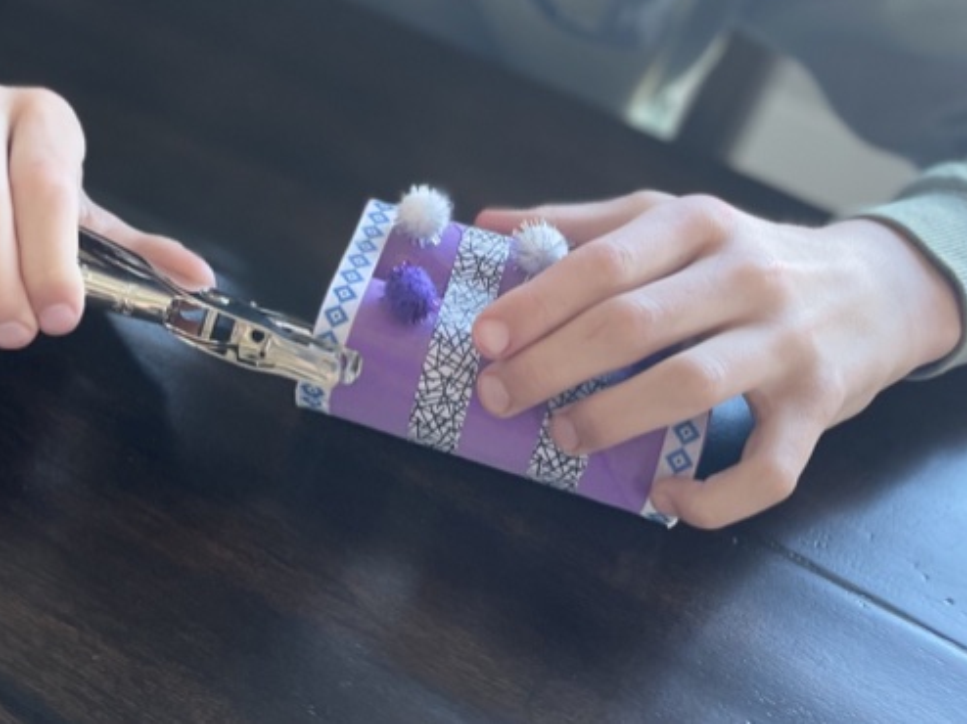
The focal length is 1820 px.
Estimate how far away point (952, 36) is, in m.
0.574
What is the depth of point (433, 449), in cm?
44.1
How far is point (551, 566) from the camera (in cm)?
42.5
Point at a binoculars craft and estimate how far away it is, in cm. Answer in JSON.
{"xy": [441, 362], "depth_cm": 42.7}
